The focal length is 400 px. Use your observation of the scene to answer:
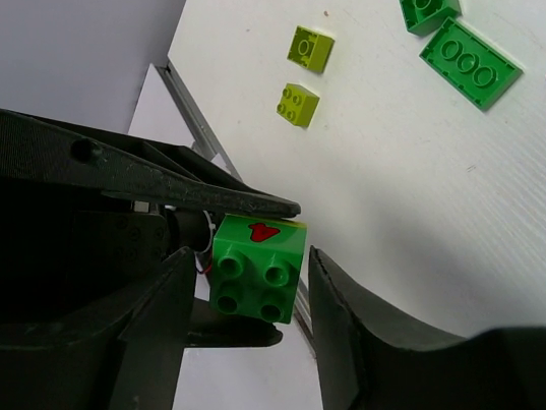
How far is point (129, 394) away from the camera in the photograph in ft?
0.252

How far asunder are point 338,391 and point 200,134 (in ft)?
1.668

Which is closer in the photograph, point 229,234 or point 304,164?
point 229,234

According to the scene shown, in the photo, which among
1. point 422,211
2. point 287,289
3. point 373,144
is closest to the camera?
point 287,289

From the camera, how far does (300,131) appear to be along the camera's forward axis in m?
0.413

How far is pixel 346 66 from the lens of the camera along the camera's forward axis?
1.188 ft

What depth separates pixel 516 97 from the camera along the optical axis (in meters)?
0.261

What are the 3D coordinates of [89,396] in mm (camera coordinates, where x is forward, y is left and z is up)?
(60, 28, -30)

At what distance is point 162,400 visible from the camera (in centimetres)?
10.1

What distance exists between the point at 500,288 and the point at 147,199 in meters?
0.249

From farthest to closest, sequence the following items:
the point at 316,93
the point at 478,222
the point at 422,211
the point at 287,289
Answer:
the point at 316,93
the point at 422,211
the point at 478,222
the point at 287,289

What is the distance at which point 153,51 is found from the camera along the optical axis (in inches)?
25.59

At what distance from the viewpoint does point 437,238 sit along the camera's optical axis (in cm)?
30.7

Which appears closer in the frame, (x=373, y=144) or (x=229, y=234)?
(x=229, y=234)

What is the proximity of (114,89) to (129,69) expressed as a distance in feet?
0.144

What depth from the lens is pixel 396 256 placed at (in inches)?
13.23

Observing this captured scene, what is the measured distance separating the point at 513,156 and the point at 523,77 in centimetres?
5.0

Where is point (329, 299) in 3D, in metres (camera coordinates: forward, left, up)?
(0.098, -0.014, -0.023)

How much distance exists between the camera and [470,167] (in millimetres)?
286

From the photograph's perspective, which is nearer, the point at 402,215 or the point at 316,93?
the point at 402,215

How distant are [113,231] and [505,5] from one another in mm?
278

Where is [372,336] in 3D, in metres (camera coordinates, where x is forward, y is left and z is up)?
(0.070, -0.018, -0.023)

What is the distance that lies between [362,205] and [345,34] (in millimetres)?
155
